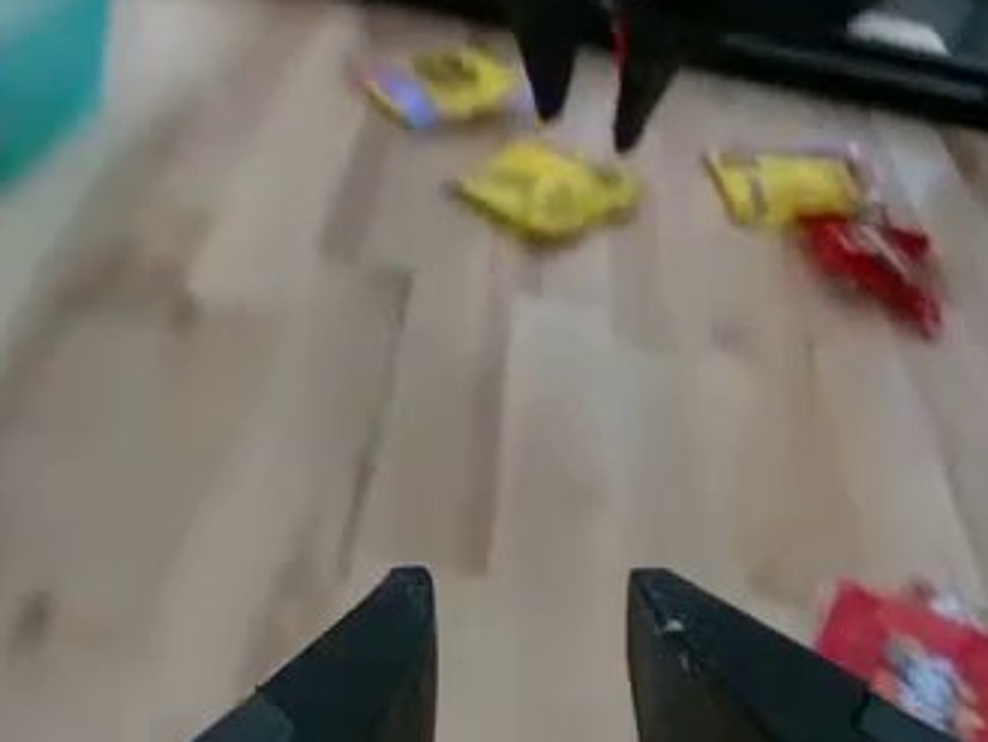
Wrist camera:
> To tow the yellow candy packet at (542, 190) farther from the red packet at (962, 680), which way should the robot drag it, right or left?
left
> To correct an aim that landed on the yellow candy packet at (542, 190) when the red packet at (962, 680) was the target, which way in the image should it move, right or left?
right
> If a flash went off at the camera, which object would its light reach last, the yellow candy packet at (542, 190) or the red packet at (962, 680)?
the yellow candy packet
